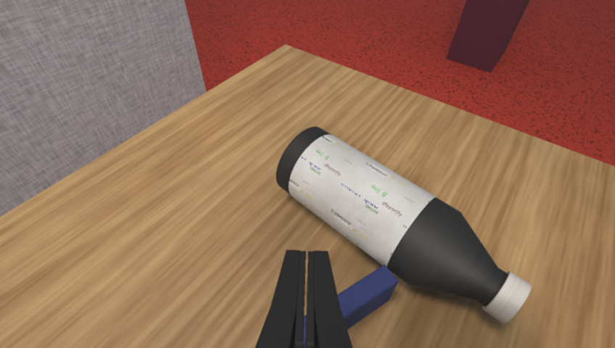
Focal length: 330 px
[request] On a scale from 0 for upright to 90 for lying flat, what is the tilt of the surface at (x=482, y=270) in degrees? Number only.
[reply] 59
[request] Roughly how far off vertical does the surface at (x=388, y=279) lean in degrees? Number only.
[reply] 90
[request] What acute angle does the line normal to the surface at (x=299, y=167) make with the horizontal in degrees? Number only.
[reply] 41
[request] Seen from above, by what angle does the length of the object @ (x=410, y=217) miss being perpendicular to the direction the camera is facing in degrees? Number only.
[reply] 43
